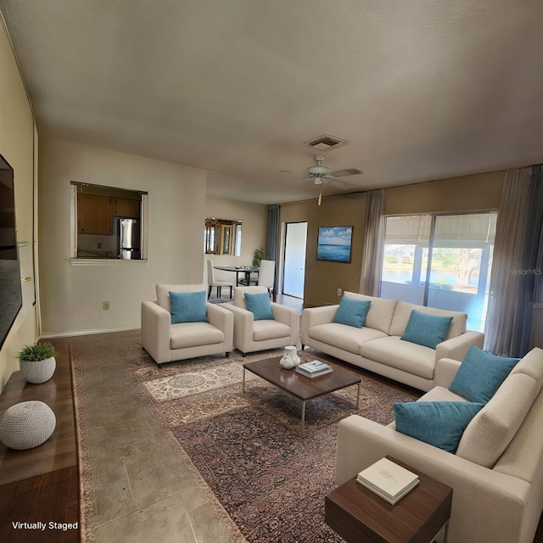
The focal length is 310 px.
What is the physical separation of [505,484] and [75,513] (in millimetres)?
1668

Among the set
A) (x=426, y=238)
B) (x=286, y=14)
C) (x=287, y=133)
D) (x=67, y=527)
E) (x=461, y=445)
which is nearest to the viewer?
(x=67, y=527)

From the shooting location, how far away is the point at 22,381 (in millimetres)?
2186

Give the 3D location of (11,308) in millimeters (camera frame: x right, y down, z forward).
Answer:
(-1522, 216, 1832)

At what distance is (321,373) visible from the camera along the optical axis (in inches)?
107

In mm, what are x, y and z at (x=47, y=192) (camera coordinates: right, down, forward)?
(-2940, -1043, 4117)

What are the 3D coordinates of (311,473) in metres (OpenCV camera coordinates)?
(0.25, 1.26, 1.95)

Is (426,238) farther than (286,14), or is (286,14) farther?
(426,238)

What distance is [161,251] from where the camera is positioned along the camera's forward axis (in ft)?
16.4

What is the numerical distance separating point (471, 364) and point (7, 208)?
10.0ft

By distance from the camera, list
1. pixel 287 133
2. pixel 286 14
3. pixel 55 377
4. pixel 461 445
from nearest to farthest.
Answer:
pixel 461 445, pixel 286 14, pixel 55 377, pixel 287 133

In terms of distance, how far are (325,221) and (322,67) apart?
5256 mm

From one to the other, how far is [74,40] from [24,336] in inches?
98.6

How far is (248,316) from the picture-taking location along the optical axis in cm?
379

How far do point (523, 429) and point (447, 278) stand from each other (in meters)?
4.11

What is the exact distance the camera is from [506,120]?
2871mm

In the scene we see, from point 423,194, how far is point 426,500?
523cm

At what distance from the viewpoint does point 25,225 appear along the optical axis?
293 cm

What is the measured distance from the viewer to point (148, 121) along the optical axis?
3320 mm

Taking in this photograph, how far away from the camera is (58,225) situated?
166 inches

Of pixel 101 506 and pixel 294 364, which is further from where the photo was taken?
pixel 294 364

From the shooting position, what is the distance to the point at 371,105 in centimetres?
273

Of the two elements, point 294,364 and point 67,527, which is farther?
point 294,364
